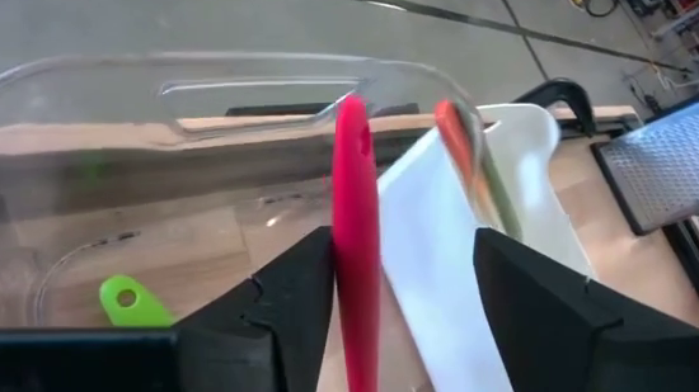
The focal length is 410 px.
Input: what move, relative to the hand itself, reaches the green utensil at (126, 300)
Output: 4.2 in left, 1.8 in down and 1.5 in forward.
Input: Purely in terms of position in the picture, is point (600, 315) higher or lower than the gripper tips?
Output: Lower.
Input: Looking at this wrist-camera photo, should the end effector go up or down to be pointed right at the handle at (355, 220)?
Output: Up.
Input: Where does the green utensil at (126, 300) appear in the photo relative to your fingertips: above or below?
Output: Below.
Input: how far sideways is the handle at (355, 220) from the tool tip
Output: 0.5 in left.
